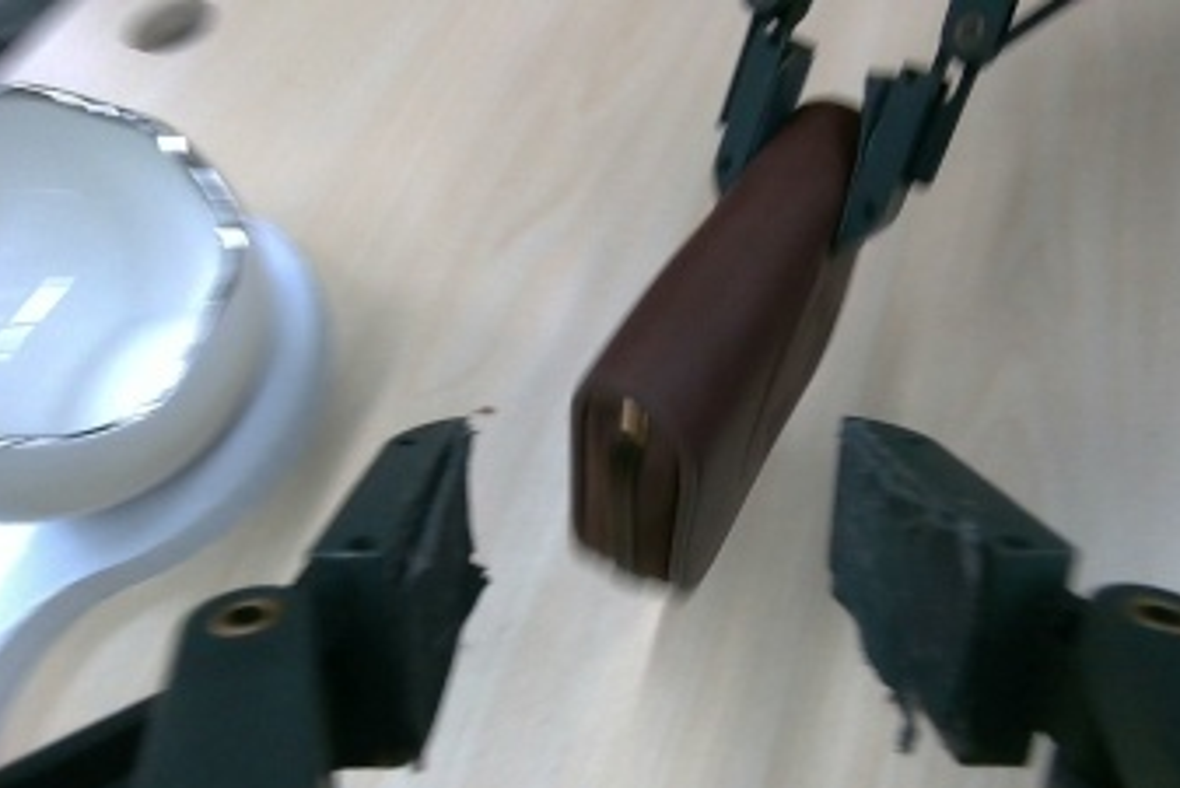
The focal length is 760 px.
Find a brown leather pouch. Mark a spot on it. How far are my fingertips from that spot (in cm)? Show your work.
Where the fingertips would meet: at (655, 471), depth ≈ 11.4 cm
Brown leather pouch: at (702, 369), depth ≈ 14.1 cm
Ahead = object depth - fingertip depth = 14.1 - 11.4 = 2.7 cm
Right of the fingertips ≈ 1.1 cm
Down from the fingertips ≈ -1.7 cm
Straight-line distance = √(ahead² + right² + down²) = √(2.7² + 1.1² + (-1.7)²) = 3.4 cm
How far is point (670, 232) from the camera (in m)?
0.302
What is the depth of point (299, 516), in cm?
26.3
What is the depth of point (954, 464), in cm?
8.8
